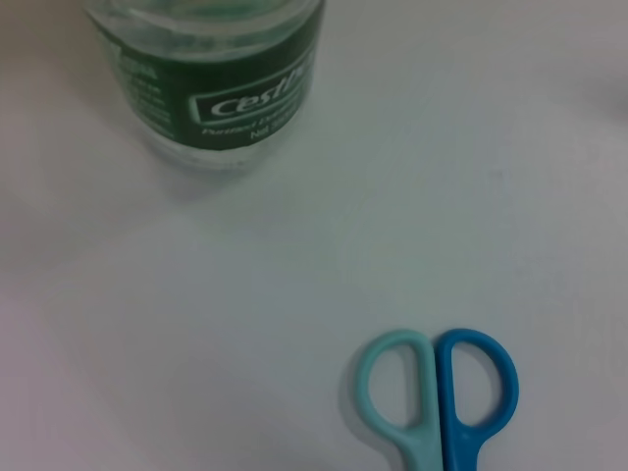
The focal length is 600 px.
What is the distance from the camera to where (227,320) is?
196mm

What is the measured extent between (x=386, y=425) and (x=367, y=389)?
0.49 inches

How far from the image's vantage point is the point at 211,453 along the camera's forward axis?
7.39 inches

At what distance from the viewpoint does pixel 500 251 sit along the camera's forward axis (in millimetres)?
207

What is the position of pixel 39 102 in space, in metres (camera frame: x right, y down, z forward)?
(-0.091, -0.046, 0.205)

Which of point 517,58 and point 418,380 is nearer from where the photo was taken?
point 418,380

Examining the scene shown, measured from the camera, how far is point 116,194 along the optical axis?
0.659ft

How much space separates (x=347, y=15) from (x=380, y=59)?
0.02 m

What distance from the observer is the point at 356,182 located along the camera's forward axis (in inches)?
8.21

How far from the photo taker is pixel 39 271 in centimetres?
19.4

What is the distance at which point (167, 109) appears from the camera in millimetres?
153

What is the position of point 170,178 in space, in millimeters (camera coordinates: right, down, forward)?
(-47, -21, 203)

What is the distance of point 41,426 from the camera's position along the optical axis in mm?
185

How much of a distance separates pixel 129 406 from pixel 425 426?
9.3 cm

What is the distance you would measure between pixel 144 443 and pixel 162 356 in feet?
0.09

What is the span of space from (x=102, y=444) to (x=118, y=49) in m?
0.12

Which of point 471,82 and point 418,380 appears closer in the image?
point 418,380

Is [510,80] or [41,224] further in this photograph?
[510,80]

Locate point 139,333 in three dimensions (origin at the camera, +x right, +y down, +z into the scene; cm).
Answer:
(-5.4, 3.0, 19.3)

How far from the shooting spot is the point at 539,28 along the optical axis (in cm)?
22.6

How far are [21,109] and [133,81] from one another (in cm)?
7.9
